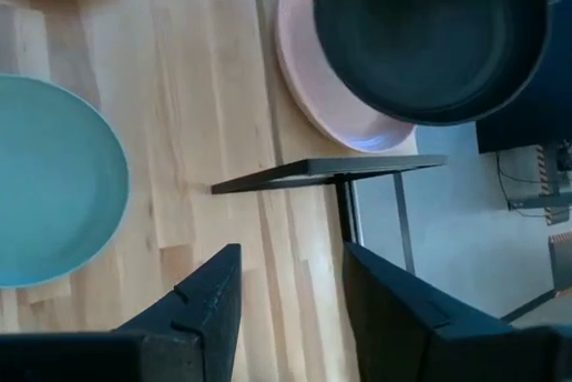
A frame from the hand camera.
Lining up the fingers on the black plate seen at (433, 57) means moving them 5.5 inches right and 2.4 inches up.
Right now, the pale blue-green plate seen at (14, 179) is 12.6 inches from the gripper tips.
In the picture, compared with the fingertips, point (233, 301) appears lower.
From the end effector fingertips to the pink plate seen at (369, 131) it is 11.3 inches.
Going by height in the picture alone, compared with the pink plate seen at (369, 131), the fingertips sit lower.
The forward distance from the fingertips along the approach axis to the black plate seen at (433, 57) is 9.5 inches.
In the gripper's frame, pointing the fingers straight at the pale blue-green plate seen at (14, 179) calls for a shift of 9.3 inches left and 1.7 inches down.
